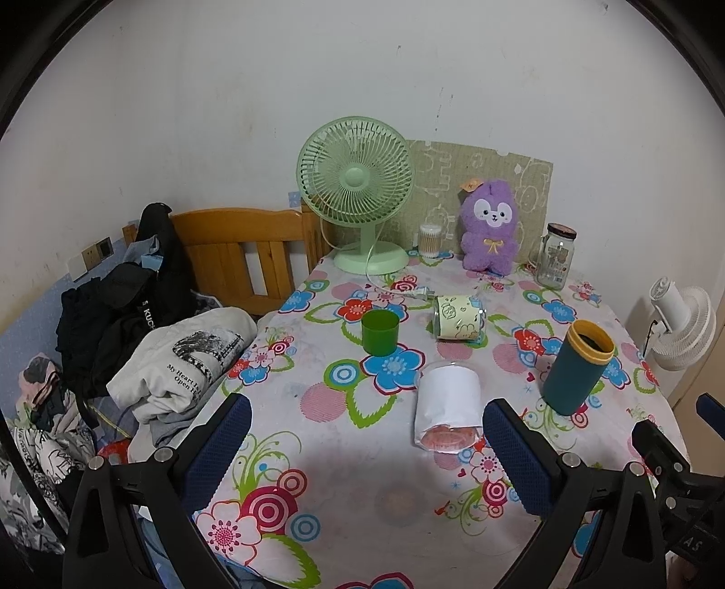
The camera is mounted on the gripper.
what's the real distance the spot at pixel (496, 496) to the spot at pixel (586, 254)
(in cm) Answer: 72.0
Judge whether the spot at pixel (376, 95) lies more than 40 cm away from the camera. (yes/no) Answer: yes
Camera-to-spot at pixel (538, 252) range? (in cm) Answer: 63.1
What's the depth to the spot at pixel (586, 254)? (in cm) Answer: 59.2
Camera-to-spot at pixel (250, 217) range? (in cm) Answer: 71.2
